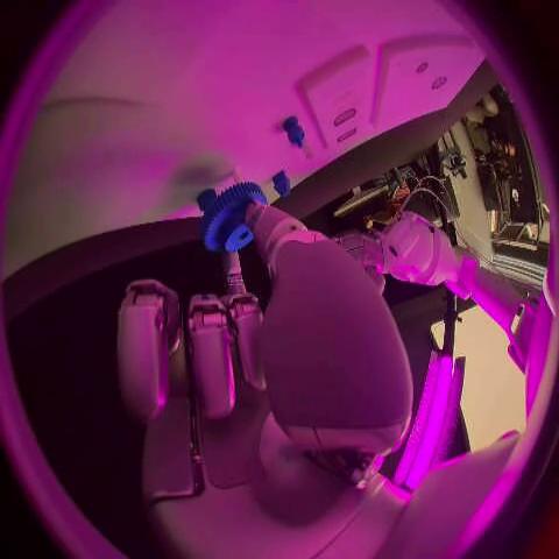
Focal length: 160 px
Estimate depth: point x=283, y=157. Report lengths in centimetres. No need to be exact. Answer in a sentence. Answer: In camera coordinates, point x=283, y=157 has a depth of 16cm.
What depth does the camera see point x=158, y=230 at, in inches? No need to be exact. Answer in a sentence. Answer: Seen from the camera, point x=158, y=230 lies at a depth of 6in.
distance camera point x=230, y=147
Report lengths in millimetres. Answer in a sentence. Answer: The camera sees point x=230, y=147 at a depth of 105mm.
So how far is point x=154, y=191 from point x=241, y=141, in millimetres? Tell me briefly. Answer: Straight-line distance, point x=154, y=191 to point x=241, y=141: 78mm.
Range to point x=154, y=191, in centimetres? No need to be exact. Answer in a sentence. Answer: The estimated depth of point x=154, y=191 from the camera is 10cm.
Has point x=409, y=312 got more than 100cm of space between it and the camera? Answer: Yes
